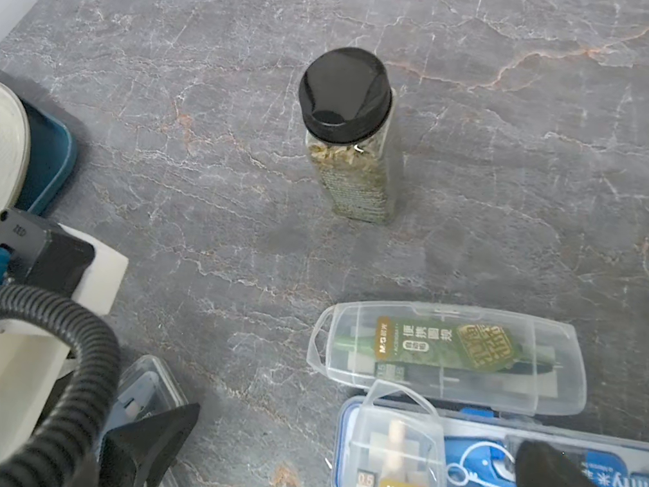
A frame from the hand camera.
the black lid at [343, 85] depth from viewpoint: 19 centimetres.
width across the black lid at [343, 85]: 4 centimetres.
